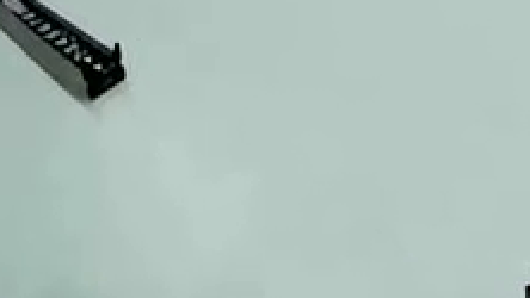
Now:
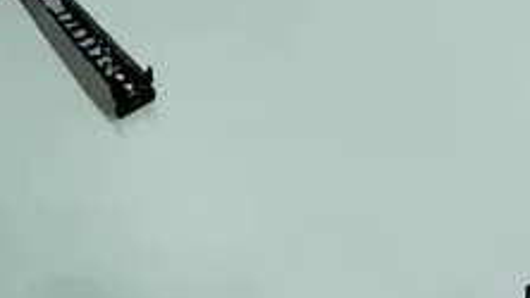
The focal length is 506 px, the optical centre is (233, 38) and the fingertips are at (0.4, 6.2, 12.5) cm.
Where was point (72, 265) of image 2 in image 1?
[57, 250]
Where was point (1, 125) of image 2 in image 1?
out of view
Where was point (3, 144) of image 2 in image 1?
out of view
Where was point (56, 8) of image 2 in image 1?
[19, 10]
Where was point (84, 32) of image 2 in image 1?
[49, 26]
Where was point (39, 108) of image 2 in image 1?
[9, 102]
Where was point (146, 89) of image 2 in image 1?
[115, 67]
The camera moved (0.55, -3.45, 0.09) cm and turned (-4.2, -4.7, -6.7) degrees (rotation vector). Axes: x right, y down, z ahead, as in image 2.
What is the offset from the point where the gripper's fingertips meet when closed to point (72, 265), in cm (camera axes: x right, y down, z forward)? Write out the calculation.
Same point in image 1: (57, 250)
Lens distortion: too large to triangulate
Estimated depth ≈ 19.9 cm
Right of the camera ≈ -7.1 cm
Down from the camera ≈ 10.0 cm
From the fingertips = (right, down, depth) - fingertips = (-7.1, 10.0, 19.9) - (0.4, 6.2, 12.5) = (-7.5, 3.8, 7.4) cm
Would the fingertips close on that exact spot? no
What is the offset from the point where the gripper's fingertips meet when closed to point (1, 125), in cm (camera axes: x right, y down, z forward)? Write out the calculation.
Same point in image 1: out of view, so can't triangulate
Estimated depth ≈ 25.1 cm
Right of the camera ≈ -12.6 cm
Down from the camera ≈ 4.7 cm
From the fingertips = (right, down, depth) - fingertips = (-12.6, 4.7, 25.1) - (0.4, 6.2, 12.5) = (-13.0, -1.5, 12.6) cm
Would the fingertips close on that exact spot? no
